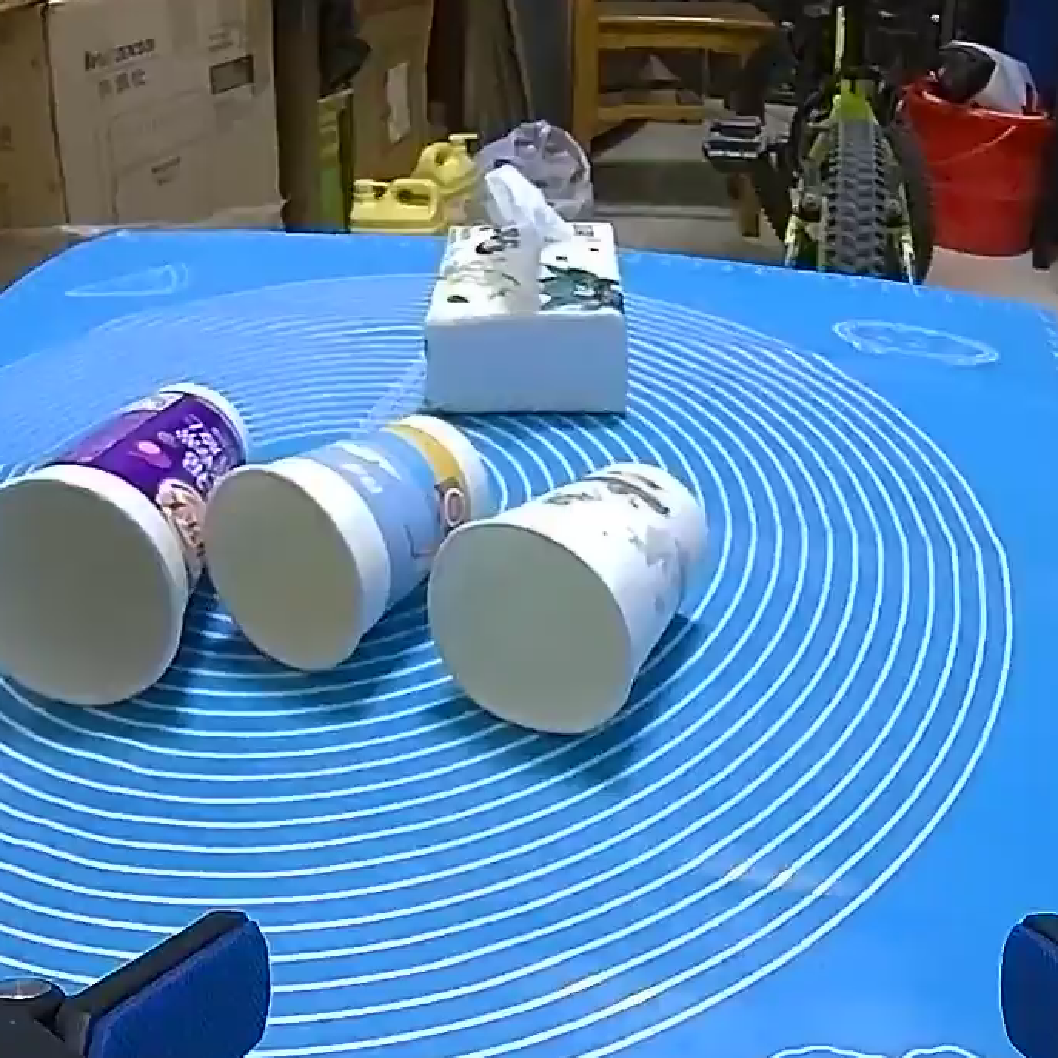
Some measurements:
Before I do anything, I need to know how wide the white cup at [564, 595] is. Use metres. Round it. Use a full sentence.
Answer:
Side to side, the width of the white cup at [564, 595] is about 0.06 m.
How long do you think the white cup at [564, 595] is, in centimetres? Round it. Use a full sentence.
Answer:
The longest measurement of the white cup at [564, 595] is around 9 cm.
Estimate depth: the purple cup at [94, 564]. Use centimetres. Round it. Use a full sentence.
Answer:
The camera is separated from the purple cup at [94, 564] by 32 cm.
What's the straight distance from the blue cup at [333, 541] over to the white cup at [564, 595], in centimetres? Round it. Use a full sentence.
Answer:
The distance separating the blue cup at [333, 541] and the white cup at [564, 595] is roughly 8 cm.
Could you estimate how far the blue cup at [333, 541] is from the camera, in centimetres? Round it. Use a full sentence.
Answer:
Looking through the camera, the blue cup at [333, 541] is about 33 cm away.
